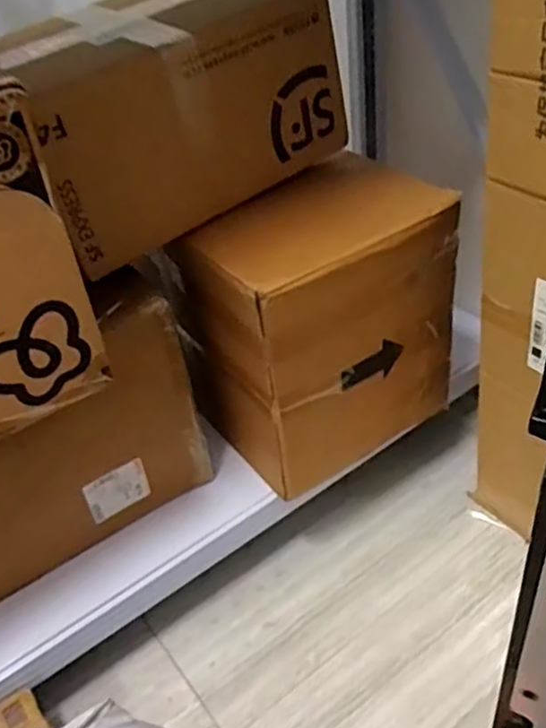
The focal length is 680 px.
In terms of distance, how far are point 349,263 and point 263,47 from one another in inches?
10.34

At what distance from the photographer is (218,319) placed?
0.874 metres

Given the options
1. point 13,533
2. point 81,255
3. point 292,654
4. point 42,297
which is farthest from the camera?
point 292,654

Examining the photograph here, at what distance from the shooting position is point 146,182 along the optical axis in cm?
78.4

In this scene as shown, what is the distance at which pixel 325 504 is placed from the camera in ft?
3.727

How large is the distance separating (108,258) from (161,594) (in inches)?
17.82

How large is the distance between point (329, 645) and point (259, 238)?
1.850 ft

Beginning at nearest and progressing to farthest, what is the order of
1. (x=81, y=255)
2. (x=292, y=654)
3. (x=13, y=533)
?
(x=81, y=255) < (x=13, y=533) < (x=292, y=654)

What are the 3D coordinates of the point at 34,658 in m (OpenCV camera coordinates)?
(-0.289, 0.358, 0.836)

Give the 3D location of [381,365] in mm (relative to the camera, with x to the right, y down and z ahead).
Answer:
(145, 2, 908)

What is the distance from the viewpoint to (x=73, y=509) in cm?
88.4

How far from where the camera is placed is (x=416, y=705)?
85.3cm

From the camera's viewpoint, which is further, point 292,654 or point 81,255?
point 292,654

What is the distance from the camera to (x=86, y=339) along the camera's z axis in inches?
26.19

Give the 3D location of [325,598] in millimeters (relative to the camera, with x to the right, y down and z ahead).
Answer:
(77, 345, 999)

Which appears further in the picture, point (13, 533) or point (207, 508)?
point (207, 508)

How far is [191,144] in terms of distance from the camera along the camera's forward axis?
0.795 meters

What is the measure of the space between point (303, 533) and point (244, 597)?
5.75 inches

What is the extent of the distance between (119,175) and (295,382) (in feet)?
1.026

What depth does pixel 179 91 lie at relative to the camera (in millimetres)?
753

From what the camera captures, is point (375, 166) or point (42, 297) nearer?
point (42, 297)

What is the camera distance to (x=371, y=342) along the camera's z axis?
0.874 meters

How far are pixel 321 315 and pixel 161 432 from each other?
26.7 cm
